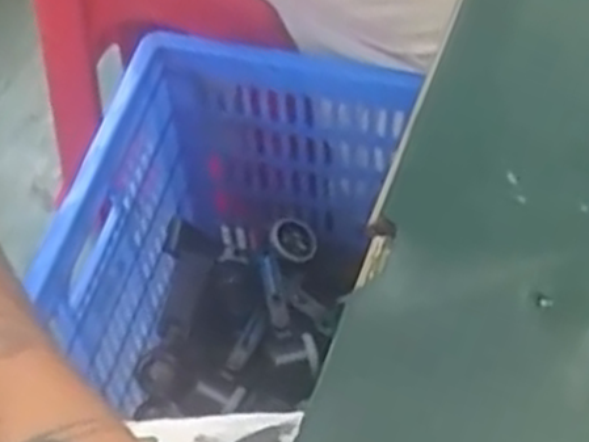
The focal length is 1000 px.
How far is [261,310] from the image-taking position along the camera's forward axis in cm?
115.8

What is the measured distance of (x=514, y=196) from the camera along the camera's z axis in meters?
0.470

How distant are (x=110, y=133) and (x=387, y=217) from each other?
56.0 centimetres

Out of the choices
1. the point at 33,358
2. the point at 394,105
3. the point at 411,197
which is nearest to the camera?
the point at 33,358

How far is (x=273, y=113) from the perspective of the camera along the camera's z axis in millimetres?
1094

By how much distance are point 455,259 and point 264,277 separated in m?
0.727

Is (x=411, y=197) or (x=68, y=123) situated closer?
(x=411, y=197)

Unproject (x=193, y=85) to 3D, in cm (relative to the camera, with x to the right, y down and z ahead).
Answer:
(-10.6, -14.2, 108.9)

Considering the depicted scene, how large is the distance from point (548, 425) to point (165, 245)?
2.552 ft

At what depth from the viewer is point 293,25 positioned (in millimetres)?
1035

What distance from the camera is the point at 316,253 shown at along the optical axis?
4.025 ft

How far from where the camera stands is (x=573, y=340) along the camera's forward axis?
0.420 metres

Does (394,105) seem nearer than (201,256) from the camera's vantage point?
Yes

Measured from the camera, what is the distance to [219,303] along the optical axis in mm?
1155

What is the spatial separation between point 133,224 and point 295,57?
0.800 ft

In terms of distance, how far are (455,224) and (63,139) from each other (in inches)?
35.05

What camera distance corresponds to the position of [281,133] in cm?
111.0

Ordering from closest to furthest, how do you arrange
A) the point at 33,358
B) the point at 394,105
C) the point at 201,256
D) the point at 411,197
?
the point at 33,358 < the point at 411,197 < the point at 394,105 < the point at 201,256

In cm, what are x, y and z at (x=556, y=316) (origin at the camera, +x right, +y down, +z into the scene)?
(11.5, 4.2, 43.0)

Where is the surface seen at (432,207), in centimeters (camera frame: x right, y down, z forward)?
(6.6, -0.6, 47.3)

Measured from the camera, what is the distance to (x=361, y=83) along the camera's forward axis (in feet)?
3.296

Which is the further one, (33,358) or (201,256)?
(201,256)

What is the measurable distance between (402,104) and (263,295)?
298 millimetres
